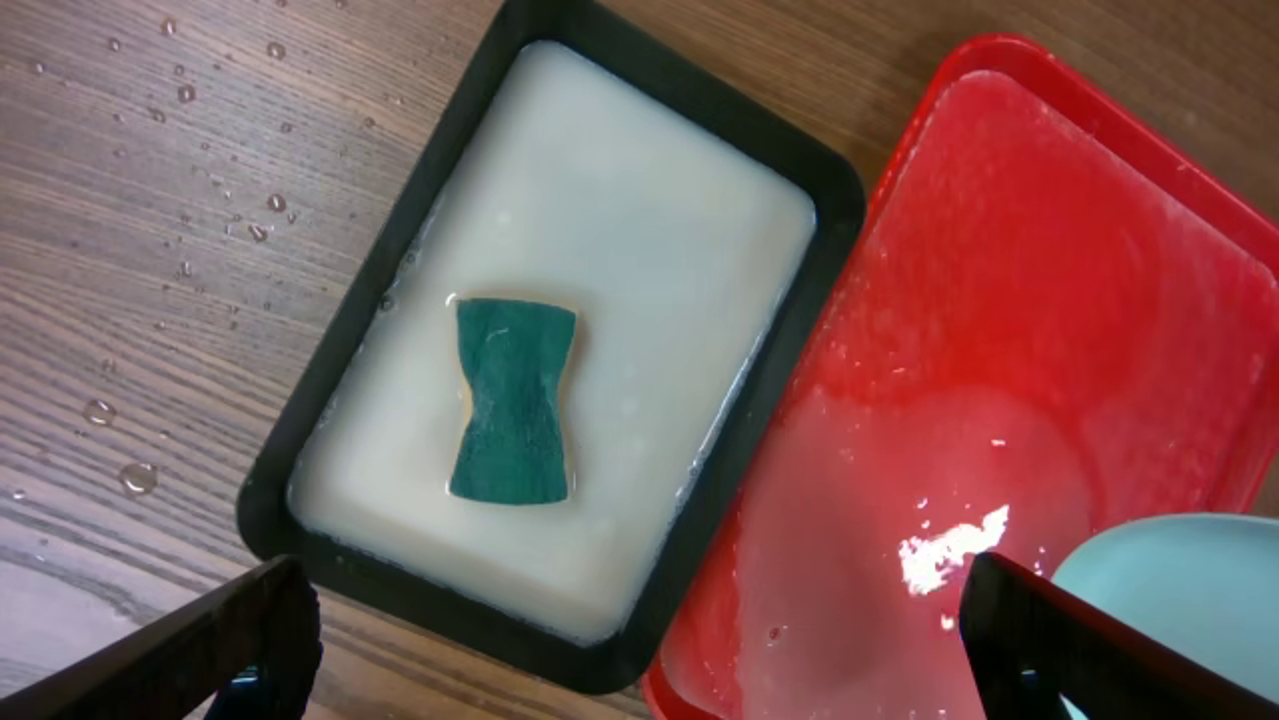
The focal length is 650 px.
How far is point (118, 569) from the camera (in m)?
0.28
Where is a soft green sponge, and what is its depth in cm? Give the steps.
Pixel: (512, 331)
Edge pixels: (509, 502), (516, 301)
Size in the image = sqrt((516 - 509)**2 + (502 - 301)**2) = 201 px
True size ~ 9.2 cm
Depth = focal length * true size / size in the image = 650 * 9.2 / 201 = 29.8 cm
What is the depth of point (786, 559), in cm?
33.8
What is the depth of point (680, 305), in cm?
32.6
